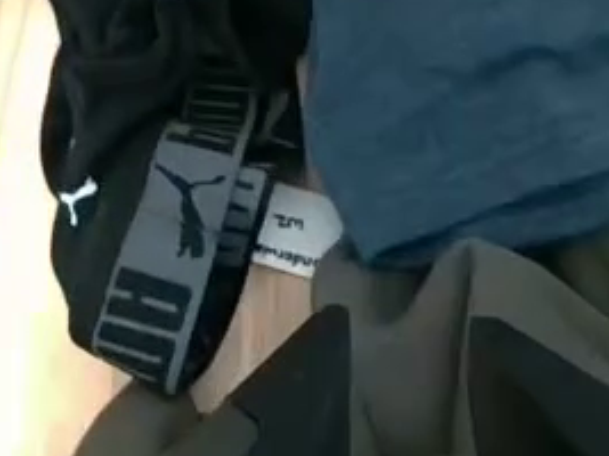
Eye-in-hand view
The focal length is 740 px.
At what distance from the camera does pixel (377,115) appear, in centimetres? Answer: That's 26.0 centimetres.
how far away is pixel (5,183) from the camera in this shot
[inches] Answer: It's about 12.5 inches away.
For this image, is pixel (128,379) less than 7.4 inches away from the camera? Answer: No.
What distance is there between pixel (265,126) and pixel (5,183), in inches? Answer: Somewhere around 4.4 inches.
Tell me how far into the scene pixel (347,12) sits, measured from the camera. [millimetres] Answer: Somewhere near 269 millimetres.
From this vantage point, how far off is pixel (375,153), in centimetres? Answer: Maybe 26.0 centimetres.
